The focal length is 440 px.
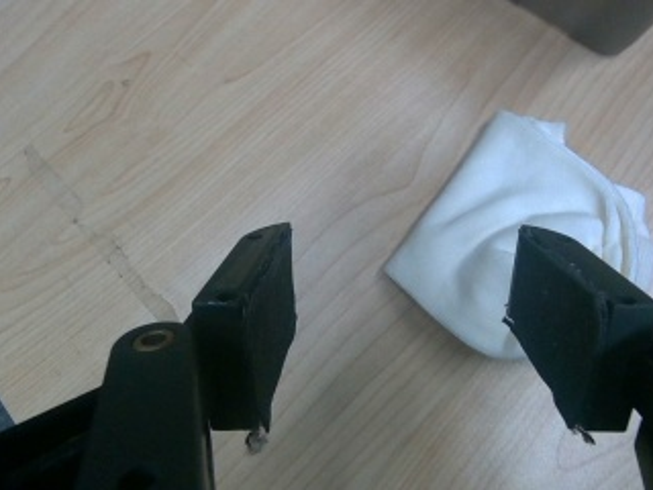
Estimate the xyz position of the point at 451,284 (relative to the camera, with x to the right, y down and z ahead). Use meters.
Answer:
(0.048, 0.015, 0.165)

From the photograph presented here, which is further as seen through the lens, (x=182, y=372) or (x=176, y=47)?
(x=176, y=47)

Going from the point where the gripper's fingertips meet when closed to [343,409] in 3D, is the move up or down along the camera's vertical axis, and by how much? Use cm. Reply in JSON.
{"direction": "down", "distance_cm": 6.0}

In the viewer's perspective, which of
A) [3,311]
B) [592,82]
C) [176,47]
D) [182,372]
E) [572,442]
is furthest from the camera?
[176,47]

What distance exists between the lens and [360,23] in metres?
0.231

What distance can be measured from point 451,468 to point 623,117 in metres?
0.167

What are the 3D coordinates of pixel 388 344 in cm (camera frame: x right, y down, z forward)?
(2.6, 4.1, 18.5)

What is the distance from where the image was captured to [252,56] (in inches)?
9.48

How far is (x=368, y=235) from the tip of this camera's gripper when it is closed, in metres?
0.088

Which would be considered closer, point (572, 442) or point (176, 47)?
point (572, 442)

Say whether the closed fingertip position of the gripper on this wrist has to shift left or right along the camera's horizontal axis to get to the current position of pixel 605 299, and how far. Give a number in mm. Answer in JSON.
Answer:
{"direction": "right", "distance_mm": 26}

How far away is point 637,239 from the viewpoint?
0.153 m

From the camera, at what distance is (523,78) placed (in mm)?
202

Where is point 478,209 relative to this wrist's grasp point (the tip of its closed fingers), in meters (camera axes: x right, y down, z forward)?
(0.042, -0.022, 0.061)

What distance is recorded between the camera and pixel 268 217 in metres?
0.213

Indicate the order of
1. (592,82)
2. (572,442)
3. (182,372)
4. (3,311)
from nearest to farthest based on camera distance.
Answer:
(182,372), (572,442), (592,82), (3,311)

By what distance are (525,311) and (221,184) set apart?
0.548ft

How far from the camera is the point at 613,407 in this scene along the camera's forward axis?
0.234ft

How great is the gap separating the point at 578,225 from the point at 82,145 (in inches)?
9.74

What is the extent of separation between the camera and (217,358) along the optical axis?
0.247 feet

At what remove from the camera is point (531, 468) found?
160 millimetres

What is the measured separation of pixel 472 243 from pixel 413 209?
3.8cm

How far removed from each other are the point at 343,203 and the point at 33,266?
0.530 feet

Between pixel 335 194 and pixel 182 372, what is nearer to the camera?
pixel 182 372

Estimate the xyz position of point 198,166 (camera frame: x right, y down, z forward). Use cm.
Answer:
(-6.4, -4.0, 23.0)

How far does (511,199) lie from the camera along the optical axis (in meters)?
0.169
